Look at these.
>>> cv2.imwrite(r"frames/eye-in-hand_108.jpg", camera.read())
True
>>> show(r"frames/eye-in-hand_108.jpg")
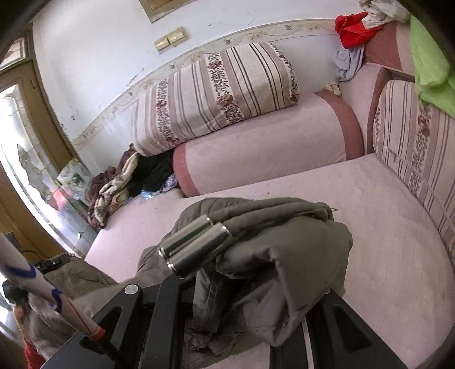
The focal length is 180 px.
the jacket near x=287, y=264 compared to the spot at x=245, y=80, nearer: jacket near x=287, y=264
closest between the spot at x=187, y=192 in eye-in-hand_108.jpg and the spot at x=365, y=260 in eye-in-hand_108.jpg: spot at x=365, y=260 in eye-in-hand_108.jpg
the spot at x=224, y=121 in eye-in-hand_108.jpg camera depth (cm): 64.4
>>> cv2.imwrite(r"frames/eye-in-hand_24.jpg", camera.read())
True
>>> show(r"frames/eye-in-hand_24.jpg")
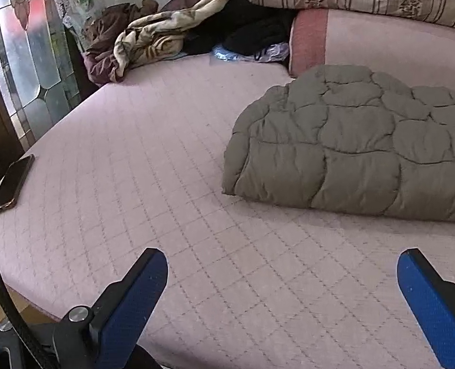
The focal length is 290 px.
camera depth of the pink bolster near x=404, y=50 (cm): 64.4
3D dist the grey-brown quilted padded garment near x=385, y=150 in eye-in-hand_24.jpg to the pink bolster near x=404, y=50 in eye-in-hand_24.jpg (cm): 53.9
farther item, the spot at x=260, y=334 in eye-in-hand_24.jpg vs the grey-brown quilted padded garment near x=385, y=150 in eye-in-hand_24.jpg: grey-brown quilted padded garment near x=385, y=150 in eye-in-hand_24.jpg
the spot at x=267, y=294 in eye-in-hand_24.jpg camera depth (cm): 30.1
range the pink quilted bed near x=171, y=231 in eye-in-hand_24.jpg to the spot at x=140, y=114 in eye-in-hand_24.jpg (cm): 36.6
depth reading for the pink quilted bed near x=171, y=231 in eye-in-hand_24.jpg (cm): 37.4
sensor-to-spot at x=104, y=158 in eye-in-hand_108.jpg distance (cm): 109.3
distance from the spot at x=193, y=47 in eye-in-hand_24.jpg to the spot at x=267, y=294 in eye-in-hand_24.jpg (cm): 85.1
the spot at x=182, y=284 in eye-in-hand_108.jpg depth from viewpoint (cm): 7.0
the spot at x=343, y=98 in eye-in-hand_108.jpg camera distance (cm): 57.0
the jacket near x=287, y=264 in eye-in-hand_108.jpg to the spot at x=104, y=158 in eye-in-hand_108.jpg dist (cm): 144.1
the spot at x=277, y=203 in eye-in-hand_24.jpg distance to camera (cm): 38.0
